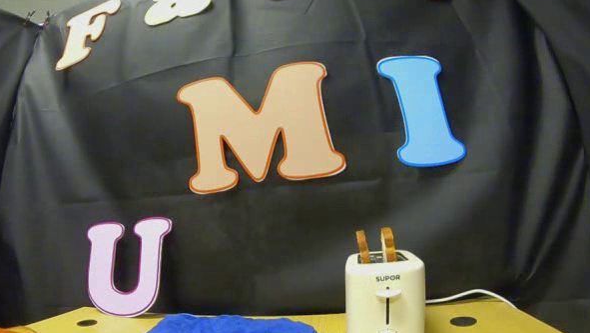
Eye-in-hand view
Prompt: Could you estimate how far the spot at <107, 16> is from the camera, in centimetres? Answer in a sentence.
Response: From where the picture was taken, the spot at <107, 16> is about 97.0 centimetres away.

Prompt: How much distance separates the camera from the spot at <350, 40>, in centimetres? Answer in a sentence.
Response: The z-distance from the camera to the spot at <350, 40> is 77.1 centimetres.

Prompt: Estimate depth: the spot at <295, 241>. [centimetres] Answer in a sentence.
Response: In this image, the depth of the spot at <295, 241> is roughly 70.5 centimetres.

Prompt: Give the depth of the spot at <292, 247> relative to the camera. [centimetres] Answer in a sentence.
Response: The spot at <292, 247> has a depth from the camera of 70.6 centimetres.

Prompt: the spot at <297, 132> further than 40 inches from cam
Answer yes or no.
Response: No

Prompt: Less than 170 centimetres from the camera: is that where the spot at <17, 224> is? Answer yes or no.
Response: Yes

